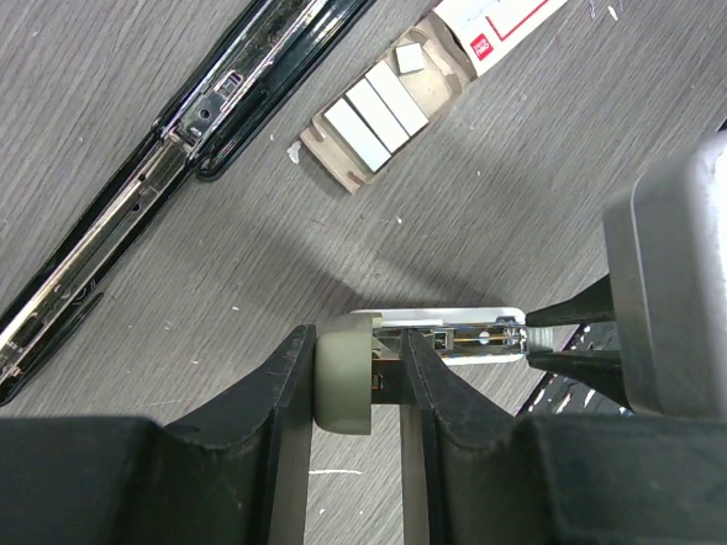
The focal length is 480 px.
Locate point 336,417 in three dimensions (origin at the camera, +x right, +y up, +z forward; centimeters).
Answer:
(-0.7, -3.9, 12.8)

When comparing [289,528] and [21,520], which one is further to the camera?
[289,528]

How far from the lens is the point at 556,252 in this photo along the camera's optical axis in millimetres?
275

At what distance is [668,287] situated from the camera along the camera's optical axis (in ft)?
0.216

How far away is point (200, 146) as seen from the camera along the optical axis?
0.199 metres

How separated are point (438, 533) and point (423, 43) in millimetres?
226

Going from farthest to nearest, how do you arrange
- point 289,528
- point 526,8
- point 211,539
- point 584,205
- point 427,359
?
point 584,205
point 526,8
point 427,359
point 289,528
point 211,539

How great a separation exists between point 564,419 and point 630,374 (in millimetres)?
53

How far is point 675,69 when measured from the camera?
0.888 ft

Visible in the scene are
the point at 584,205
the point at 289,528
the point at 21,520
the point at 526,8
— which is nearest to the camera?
the point at 21,520

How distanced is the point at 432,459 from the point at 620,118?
0.266 meters

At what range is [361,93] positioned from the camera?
0.231 meters

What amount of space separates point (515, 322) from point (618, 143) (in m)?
0.122

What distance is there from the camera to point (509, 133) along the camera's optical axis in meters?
0.257

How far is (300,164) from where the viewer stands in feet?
0.781

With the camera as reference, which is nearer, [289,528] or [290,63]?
[289,528]

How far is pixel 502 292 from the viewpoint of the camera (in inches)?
10.71

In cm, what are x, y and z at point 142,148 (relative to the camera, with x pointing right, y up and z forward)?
(-9.3, 5.2, 20.3)

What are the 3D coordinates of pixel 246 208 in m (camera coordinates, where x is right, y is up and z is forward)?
(-0.057, 0.031, 0.236)

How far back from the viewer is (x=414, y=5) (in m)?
0.237

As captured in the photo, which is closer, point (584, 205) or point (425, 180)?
point (425, 180)

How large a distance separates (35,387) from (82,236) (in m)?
0.087
